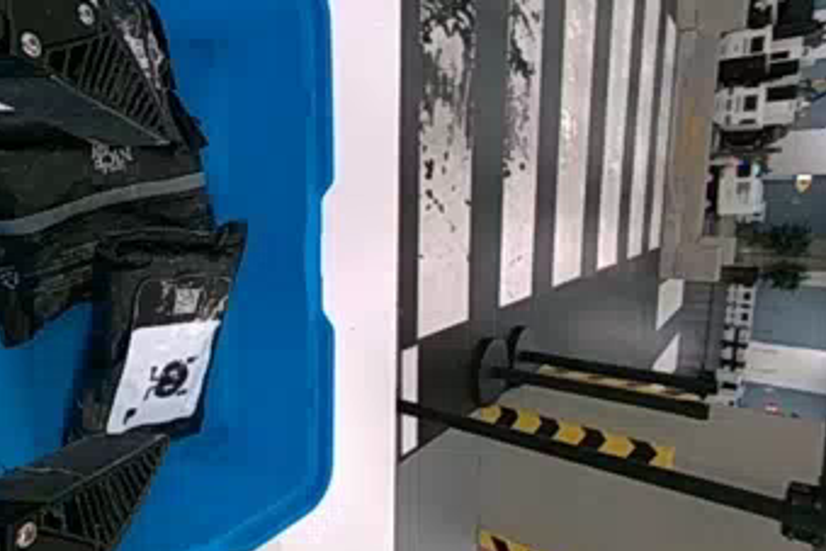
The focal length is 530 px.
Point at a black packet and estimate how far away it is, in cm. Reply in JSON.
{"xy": [163, 268], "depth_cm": 25.2}
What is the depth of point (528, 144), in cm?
261.9
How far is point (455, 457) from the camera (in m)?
2.31
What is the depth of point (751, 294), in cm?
898.8
